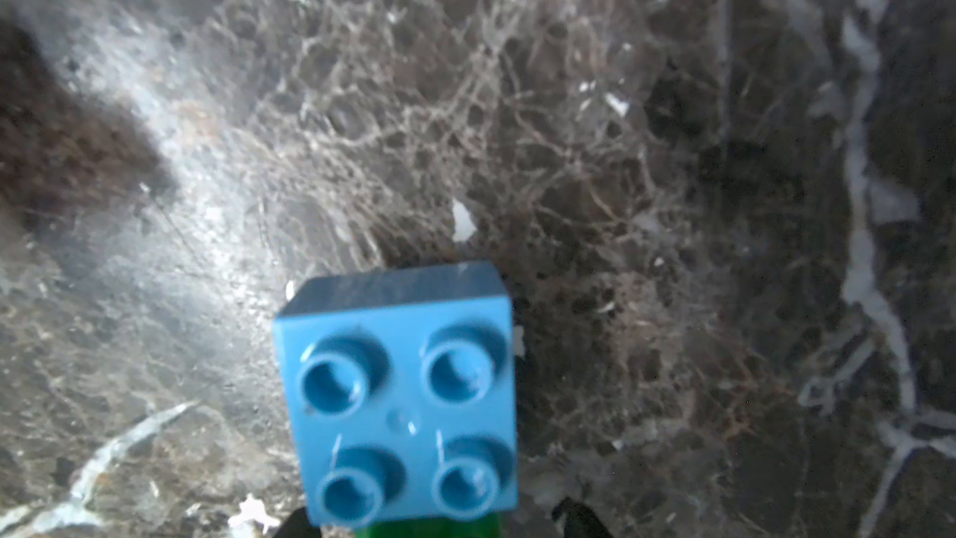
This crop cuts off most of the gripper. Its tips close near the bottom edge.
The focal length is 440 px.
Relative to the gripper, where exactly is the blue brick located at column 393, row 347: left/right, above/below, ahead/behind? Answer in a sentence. 0.2 inches left, 2.1 inches up and 0.6 inches back to get there.
